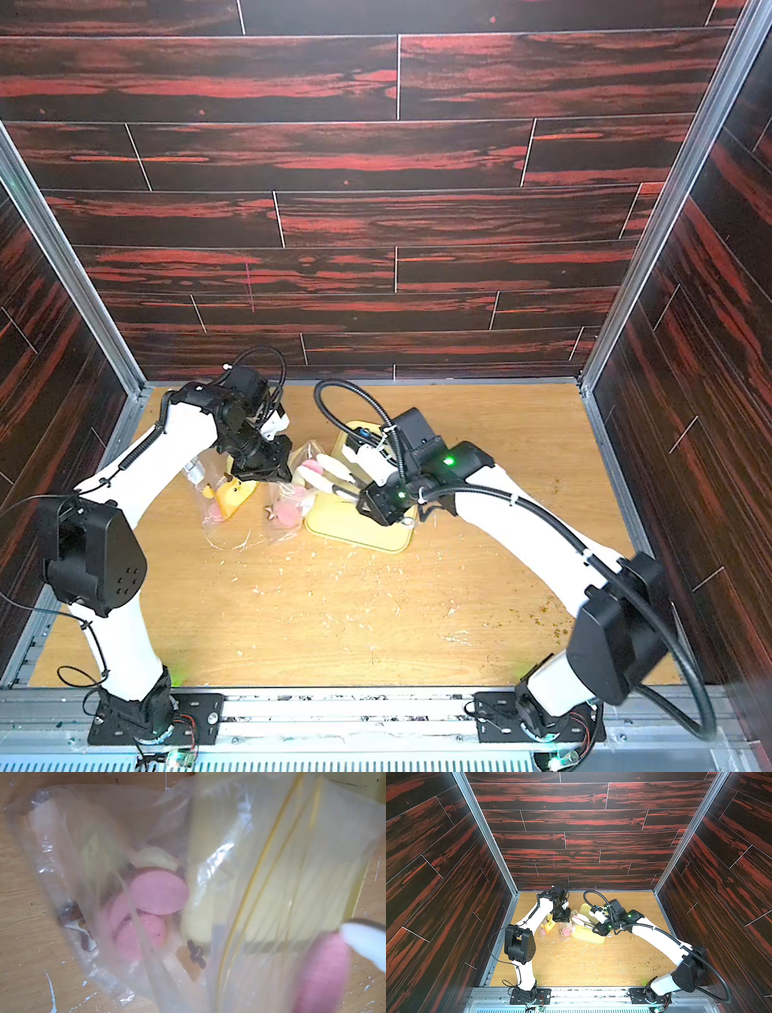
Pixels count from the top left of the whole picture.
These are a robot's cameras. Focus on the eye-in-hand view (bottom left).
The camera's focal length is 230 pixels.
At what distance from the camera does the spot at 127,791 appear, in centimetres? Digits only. 18.6
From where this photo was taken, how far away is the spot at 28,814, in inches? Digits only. 6.8
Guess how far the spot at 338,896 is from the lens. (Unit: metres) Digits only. 0.281
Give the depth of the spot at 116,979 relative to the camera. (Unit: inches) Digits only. 8.8
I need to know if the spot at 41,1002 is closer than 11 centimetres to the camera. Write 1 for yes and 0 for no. 0
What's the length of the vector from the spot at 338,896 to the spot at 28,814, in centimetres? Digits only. 31.8
